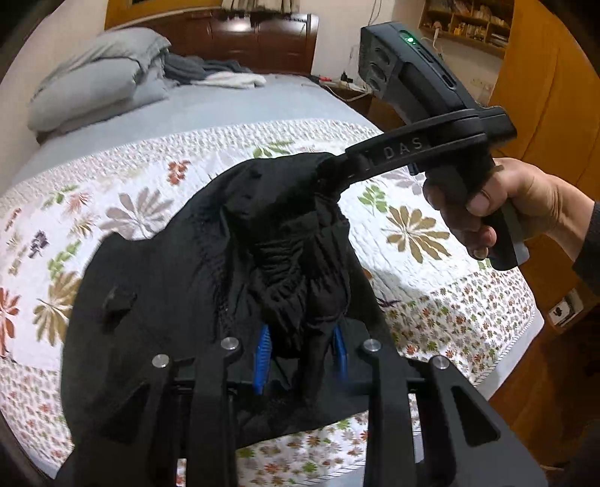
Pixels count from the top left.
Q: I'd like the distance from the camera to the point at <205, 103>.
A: That's 75.4 centimetres.
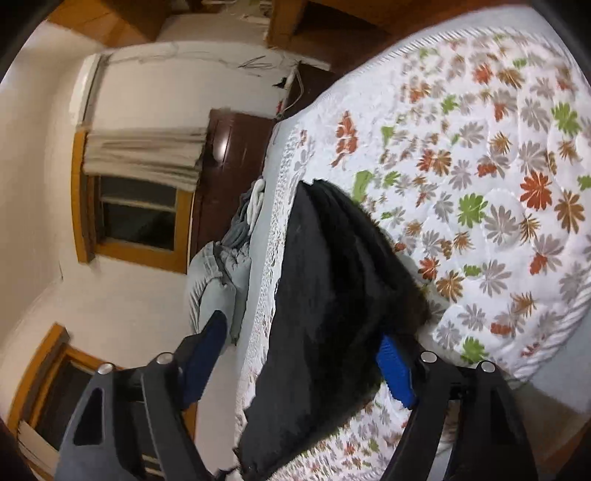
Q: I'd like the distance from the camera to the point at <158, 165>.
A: That's 164.7 centimetres.
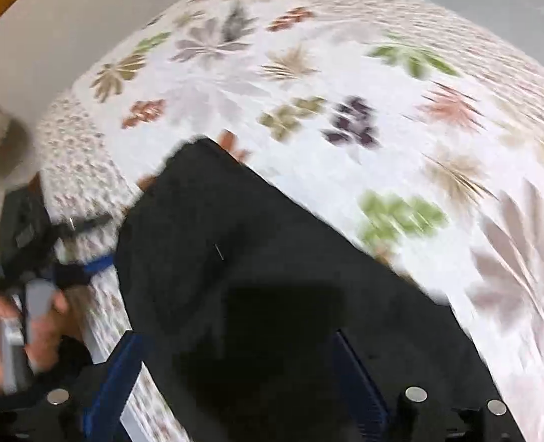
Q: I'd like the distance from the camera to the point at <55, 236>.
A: That's 23.3 centimetres.
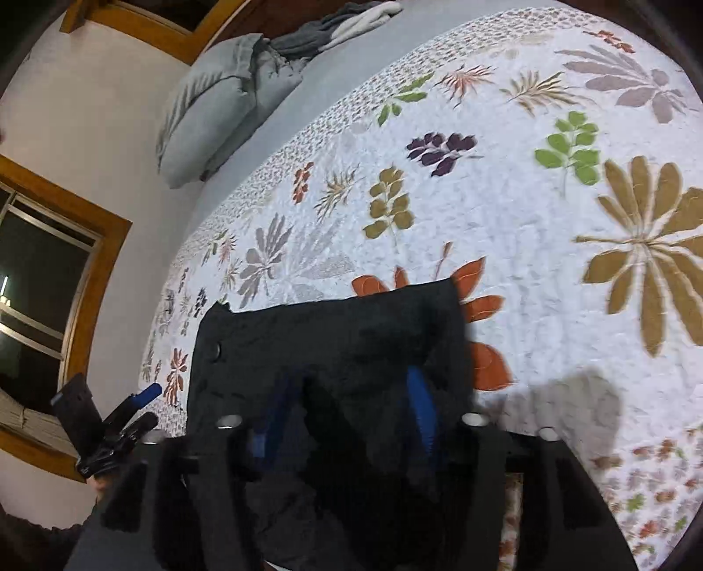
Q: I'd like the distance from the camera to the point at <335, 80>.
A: That's 55.9 centimetres.
